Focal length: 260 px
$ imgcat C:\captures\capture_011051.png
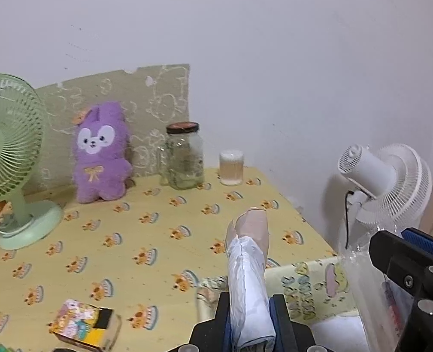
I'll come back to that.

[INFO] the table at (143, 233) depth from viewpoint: 43.7 cm
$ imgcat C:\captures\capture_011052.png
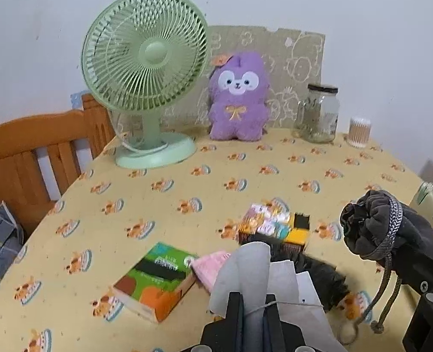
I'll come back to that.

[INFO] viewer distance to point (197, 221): 33.0 cm
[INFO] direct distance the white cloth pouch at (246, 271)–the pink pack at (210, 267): 12.0 cm
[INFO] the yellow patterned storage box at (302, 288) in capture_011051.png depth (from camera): 20.9 cm
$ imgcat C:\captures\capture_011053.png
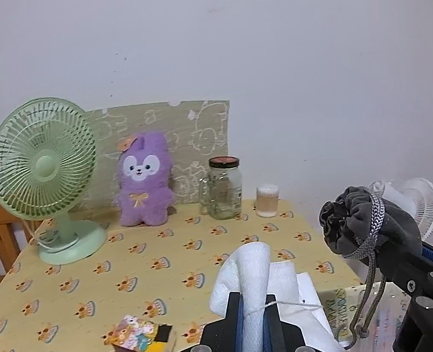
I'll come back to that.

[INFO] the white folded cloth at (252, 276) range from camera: 11.0 cm
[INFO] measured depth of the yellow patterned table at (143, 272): 43.8 cm
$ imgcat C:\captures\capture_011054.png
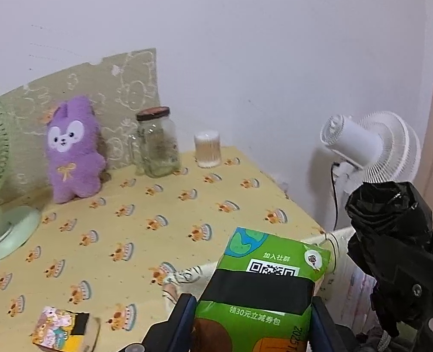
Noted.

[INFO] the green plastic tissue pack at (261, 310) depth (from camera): 9.2 cm
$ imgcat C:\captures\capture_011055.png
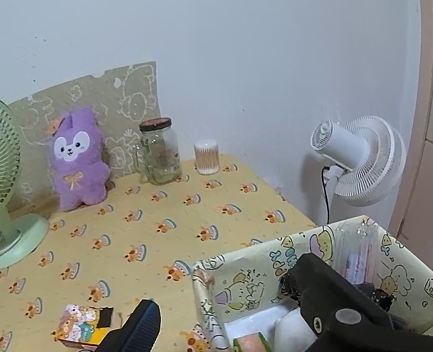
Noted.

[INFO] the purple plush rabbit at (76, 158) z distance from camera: 52.1 cm
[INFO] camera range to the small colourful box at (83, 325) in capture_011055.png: 23.5 cm
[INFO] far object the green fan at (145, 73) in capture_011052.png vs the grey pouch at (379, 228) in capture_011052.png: the green fan
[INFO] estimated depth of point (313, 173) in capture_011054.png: 84.1 cm
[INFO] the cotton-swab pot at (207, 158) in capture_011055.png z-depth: 61.3 cm
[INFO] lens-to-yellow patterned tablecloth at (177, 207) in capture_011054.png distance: 44.5 cm
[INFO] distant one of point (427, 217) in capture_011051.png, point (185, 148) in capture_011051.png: point (427, 217) in capture_011051.png
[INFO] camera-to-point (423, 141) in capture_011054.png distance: 89.8 cm
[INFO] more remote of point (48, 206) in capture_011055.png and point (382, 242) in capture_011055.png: point (48, 206) in capture_011055.png
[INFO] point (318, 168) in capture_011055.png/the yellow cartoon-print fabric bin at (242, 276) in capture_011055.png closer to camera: the yellow cartoon-print fabric bin at (242, 276) in capture_011055.png
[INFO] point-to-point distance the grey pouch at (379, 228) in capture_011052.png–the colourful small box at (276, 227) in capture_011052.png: 16.0 cm
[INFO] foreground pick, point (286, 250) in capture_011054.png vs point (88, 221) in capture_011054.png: point (286, 250) in capture_011054.png
